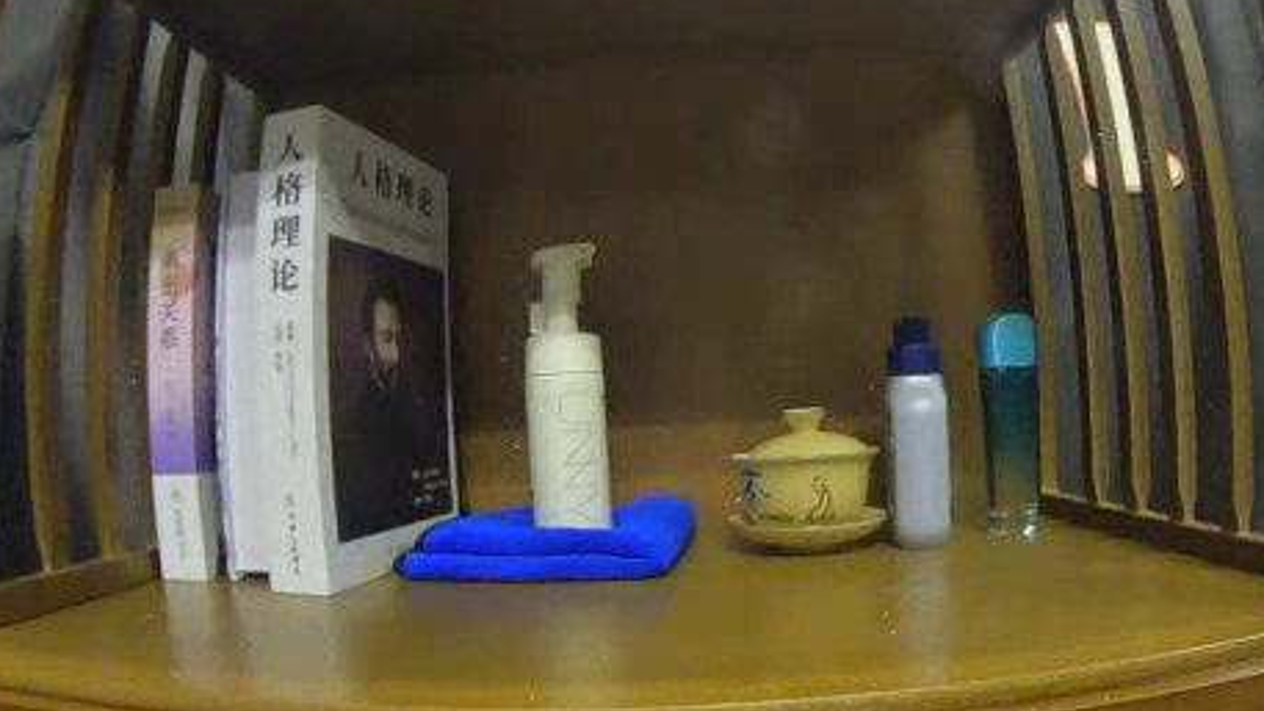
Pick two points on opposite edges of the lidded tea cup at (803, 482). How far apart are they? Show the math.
Real span ≈ 7.2 cm
Edges: (738, 496), (871, 469)
Apparent span = √((871 - 738)² + (496 - 469)²) = 136 px
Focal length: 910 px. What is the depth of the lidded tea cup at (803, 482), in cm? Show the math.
Distance from the camera = focal length × real span / apparent span = 910 × 7.2 / 136 = 48.2 cm
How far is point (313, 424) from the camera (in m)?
0.395
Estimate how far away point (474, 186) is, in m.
0.591
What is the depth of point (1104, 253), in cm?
47.6
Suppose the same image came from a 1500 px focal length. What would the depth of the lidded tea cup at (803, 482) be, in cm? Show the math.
Distance from the camera = focal length × real span / apparent span = 1500 × 7.2 / 136 = 79.4 cm
